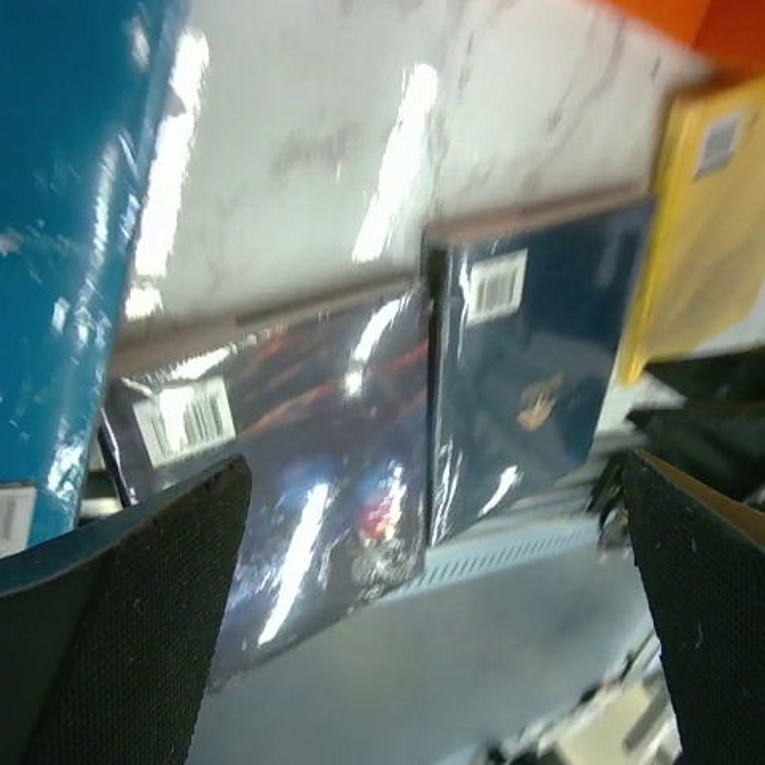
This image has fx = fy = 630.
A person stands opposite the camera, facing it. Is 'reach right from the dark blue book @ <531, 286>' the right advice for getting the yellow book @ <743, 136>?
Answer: no
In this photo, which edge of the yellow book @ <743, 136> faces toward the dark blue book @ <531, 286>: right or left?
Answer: left
